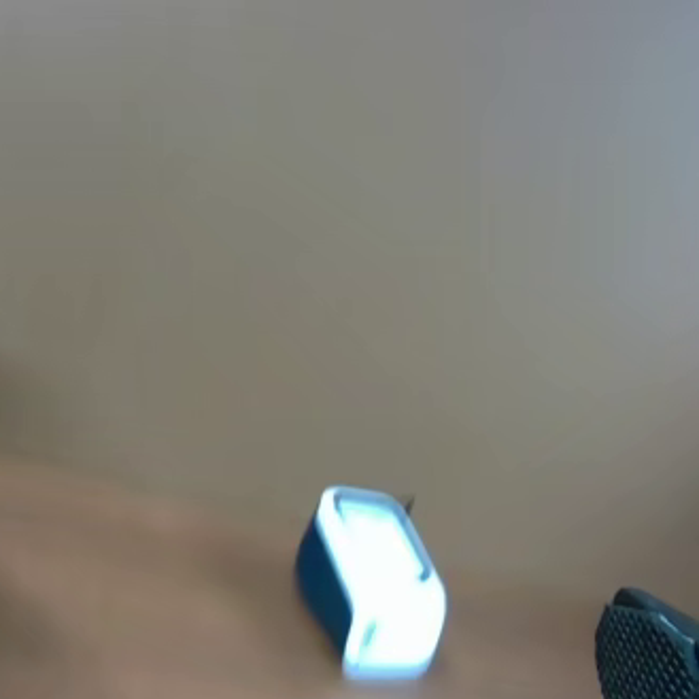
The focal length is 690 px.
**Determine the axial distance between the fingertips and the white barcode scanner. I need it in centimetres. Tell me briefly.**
About 31.9 cm.

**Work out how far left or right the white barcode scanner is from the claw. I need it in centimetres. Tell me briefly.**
Maybe 8.3 cm right.

